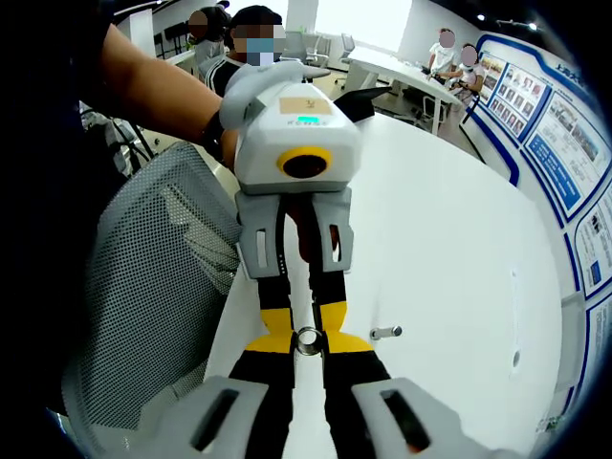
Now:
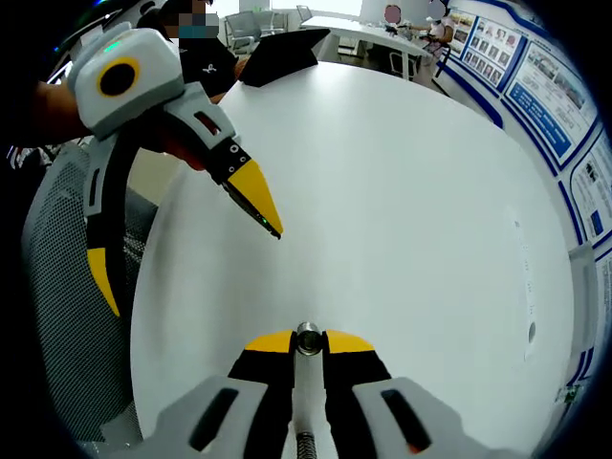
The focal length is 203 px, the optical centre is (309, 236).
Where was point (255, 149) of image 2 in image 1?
hidden
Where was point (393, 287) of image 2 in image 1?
[423, 304]
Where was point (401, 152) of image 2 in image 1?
[433, 209]
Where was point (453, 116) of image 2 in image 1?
[473, 174]
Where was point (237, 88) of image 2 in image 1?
hidden
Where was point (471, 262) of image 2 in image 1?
[473, 294]
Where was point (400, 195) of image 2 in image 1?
[431, 243]
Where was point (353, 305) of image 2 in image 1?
[400, 313]
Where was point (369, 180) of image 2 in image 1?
[412, 230]
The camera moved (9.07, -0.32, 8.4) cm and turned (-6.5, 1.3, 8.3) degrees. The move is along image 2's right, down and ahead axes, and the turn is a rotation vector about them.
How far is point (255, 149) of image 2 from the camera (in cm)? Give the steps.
In image 1: hidden, so can't triangulate
Depth by eye ~ 24.1 cm
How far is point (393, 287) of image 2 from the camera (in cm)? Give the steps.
In image 1: (423, 304)
Lens distortion: too large to triangulate
Depth by eye ~ 18.0 cm
